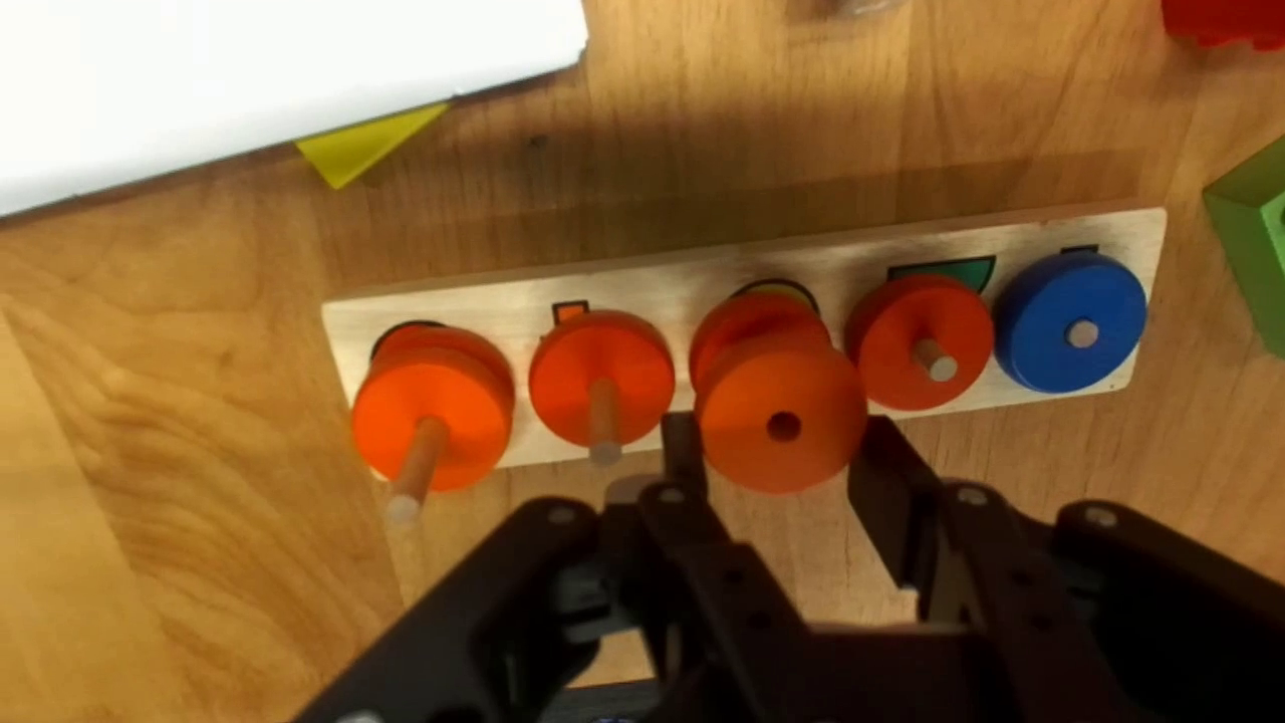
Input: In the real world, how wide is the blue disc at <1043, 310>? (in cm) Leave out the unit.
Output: 3.7
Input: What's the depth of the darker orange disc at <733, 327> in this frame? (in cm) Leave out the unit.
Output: 17.4
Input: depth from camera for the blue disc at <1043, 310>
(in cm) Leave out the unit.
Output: 18.1
